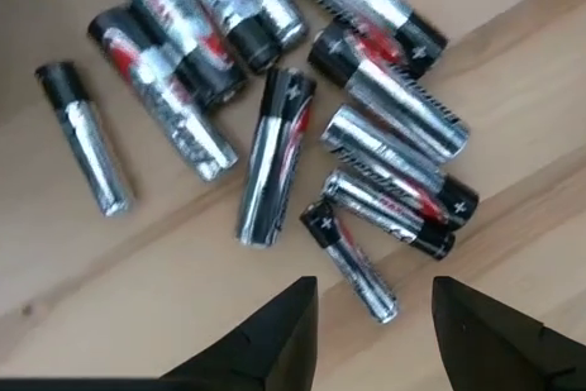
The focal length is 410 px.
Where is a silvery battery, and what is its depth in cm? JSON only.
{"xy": [134, 55], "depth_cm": 10.6}
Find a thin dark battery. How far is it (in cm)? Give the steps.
Pixel: (174, 15)
Endpoints: (169, 52), (212, 21)
Span in the image = sqrt((212 - 169)**2 + (52 - 21)**2) = 53 px
Real span ~ 1.4 cm
Depth = focal length * real span / span in the image = 410 * 1.4 / 53 = 10.8 cm
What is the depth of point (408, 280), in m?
0.14
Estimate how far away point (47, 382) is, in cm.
3.5
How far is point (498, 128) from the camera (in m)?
0.13
